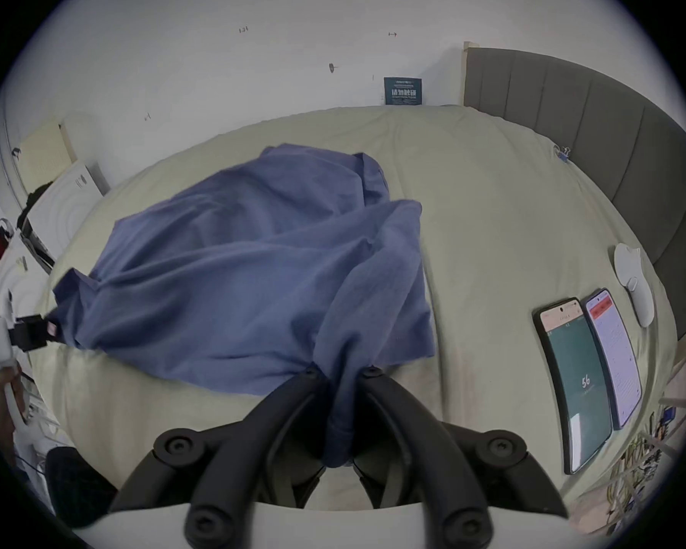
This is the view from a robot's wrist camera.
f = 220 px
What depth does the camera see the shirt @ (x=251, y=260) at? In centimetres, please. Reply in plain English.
Measured from the camera, the shirt @ (x=251, y=260) is 17.5 centimetres away.
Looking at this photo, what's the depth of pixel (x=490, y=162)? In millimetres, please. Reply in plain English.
From the lens, pixel (x=490, y=162) is about 295 millimetres away.
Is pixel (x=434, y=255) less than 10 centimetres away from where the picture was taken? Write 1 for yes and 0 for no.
0
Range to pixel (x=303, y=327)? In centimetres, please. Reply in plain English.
The camera is separated from pixel (x=303, y=327) by 14.3 centimetres.
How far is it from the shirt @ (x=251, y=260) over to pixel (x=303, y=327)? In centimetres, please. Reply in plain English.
A string stretched from the shirt @ (x=251, y=260) to pixel (x=303, y=327) would measure 7.7 centimetres.
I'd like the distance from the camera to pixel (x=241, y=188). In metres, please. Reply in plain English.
The distance between the lens and pixel (x=241, y=188) is 0.261 metres.
